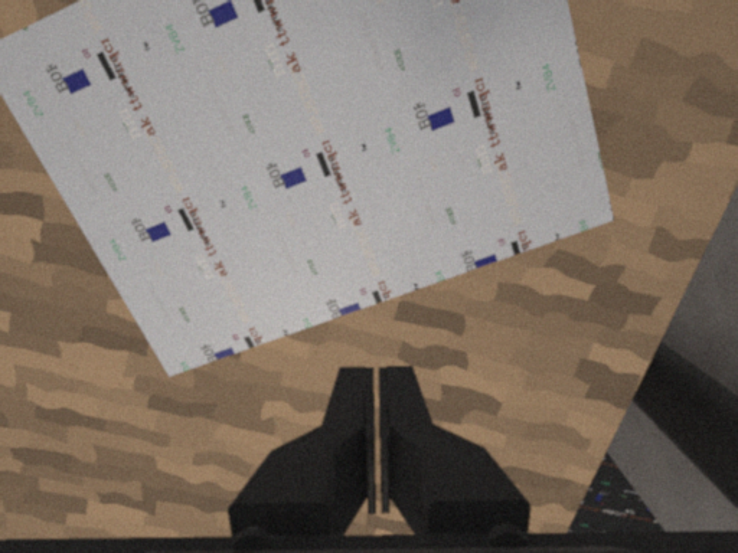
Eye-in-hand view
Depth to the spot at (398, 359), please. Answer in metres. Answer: I'd say 0.284 meters.
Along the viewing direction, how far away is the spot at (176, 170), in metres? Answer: 0.248 meters from the camera.
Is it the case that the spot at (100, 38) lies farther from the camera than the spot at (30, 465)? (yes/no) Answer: no
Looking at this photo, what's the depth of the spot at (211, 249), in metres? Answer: 0.262 meters or so.
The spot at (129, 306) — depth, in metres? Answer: It's about 0.274 meters away.
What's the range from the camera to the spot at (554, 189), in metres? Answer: 0.248 meters from the camera.
